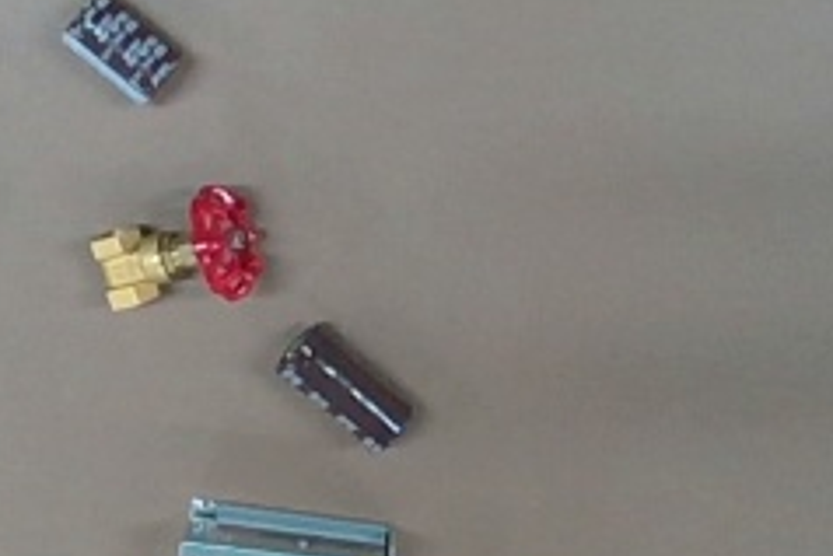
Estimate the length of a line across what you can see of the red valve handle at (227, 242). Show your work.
Physical size ≈ 5.1 cm
Opposite edges: (214, 188), (242, 300)
Size in pixels = √((242 − 214)² + (300 − 188)²) = 115 px
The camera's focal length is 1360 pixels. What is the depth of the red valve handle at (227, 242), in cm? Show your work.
Depth = focal length × physical size / size in pixels = 1360 × 5.1 / 115 = 60.3 cm
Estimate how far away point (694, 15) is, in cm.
60.4
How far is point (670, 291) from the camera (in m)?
0.63
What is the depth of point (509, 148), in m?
0.62
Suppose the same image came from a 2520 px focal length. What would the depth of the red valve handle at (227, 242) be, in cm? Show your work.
Depth = focal length × physical size / size in pixels = 2520 × 5.1 / 115 = 111.8 cm
